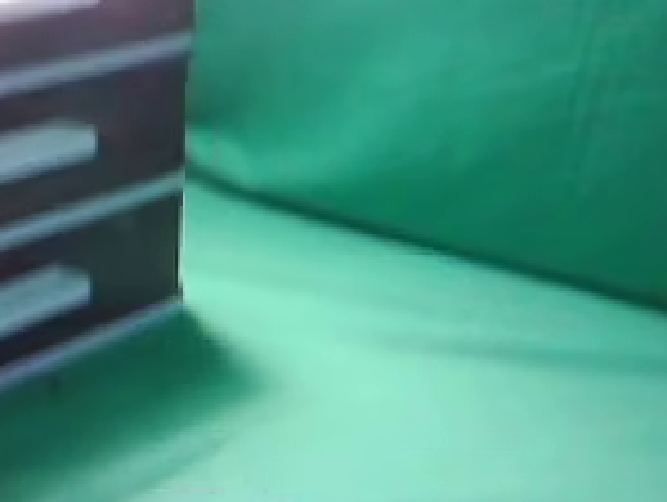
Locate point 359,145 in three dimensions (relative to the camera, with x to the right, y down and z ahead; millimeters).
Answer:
(20, -83, 1004)

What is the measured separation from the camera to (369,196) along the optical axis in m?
1.012

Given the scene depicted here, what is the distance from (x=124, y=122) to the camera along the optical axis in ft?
2.546

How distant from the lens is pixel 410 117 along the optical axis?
3.168ft

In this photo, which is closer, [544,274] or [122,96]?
[122,96]

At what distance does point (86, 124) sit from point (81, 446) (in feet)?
0.631

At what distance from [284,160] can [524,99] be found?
0.758 ft

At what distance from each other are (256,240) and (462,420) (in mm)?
302

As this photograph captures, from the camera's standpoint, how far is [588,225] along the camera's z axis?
91.4cm

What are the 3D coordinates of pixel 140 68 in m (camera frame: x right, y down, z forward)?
(-0.118, -0.112, 0.772)

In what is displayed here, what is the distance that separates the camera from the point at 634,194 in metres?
0.888

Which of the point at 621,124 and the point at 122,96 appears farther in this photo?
the point at 621,124

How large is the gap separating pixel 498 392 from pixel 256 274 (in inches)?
8.99

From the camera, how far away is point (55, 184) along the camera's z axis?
74.4 centimetres

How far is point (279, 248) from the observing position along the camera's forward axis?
98.5 centimetres

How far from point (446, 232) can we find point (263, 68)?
0.207 meters

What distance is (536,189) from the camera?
3.036ft

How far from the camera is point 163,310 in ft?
2.815

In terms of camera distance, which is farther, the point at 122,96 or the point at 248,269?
the point at 248,269

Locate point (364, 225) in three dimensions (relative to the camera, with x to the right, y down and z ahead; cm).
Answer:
(2.5, -2.1, 102.4)

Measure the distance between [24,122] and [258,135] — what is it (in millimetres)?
373
